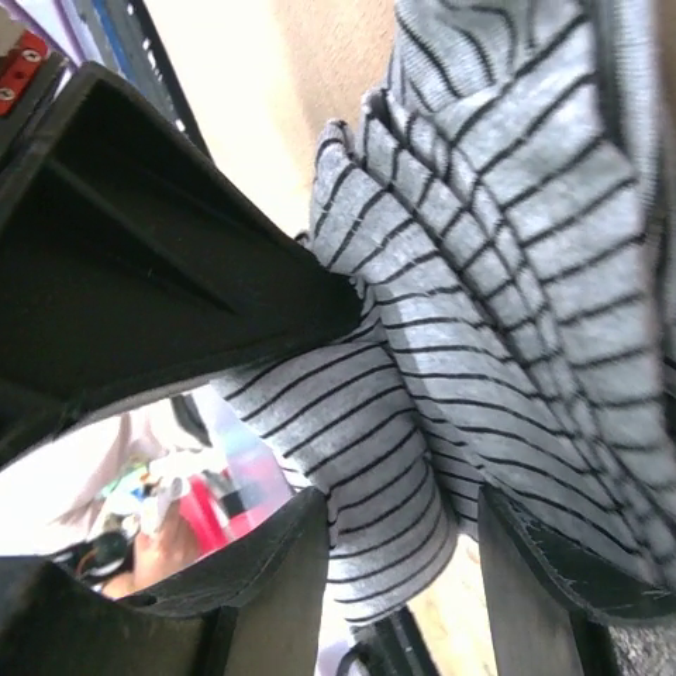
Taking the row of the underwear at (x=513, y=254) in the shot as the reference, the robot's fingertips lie below it.
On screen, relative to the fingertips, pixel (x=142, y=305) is higher.
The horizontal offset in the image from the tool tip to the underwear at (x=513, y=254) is 2 centimeters right.
